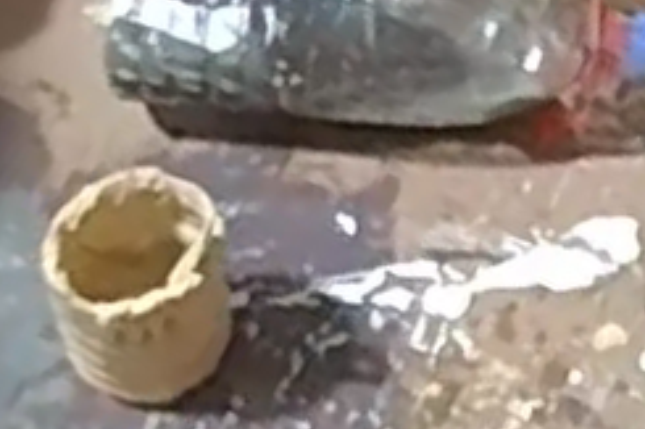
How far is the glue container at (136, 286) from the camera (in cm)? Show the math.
Endpoints: (137, 166), (137, 406)
Actual size ≈ 9.4 cm
Size in the image = 406 − 166 = 240 px
Focal length ≈ 1610 px
Distance = focal length × actual size ÷ size in the image = 1610 × 9.4 ÷ 240 = 63.1 cm
